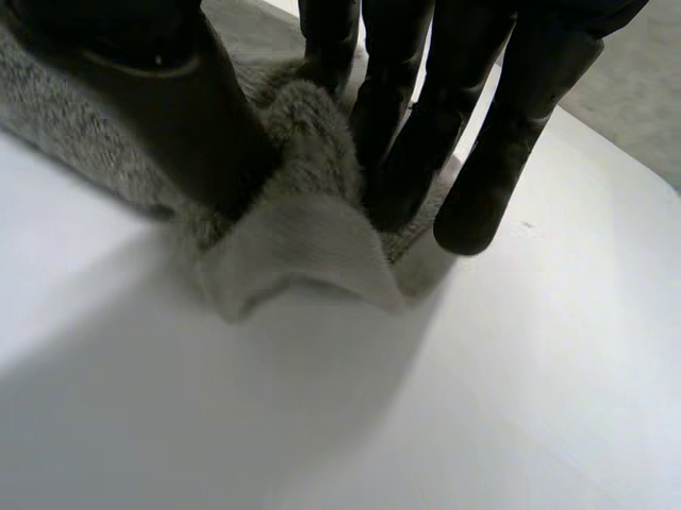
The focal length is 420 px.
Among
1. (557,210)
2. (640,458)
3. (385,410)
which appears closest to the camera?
(385,410)

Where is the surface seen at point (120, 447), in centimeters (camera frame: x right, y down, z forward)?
(-5.0, 4.5, 9.6)

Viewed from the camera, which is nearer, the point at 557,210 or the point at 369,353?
the point at 369,353

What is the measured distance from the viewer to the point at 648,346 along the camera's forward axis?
22.9cm

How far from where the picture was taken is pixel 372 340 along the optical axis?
14.4 cm

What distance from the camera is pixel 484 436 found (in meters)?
0.139

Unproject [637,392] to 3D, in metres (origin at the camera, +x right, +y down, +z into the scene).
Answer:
(0.142, 0.067, 0.196)

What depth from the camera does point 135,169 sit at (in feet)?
0.402

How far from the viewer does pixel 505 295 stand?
19.4 centimetres

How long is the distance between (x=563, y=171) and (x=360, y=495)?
1.085ft

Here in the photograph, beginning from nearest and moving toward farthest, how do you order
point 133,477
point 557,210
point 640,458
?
point 133,477, point 640,458, point 557,210

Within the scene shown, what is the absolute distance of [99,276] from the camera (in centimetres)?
11.6

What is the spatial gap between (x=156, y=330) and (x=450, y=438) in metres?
0.095

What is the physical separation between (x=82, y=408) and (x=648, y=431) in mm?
217

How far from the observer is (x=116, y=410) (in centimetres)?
9.9

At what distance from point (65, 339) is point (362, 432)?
0.271 feet

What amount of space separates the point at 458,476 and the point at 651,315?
0.680 feet

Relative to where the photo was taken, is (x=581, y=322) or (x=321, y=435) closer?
(x=321, y=435)

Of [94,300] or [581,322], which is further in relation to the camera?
[581,322]

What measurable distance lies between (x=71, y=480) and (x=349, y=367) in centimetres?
7.6

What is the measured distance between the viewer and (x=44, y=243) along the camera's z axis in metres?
0.114

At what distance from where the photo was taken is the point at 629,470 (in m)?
0.160

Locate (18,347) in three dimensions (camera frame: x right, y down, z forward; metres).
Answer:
(-0.075, 0.023, 0.098)
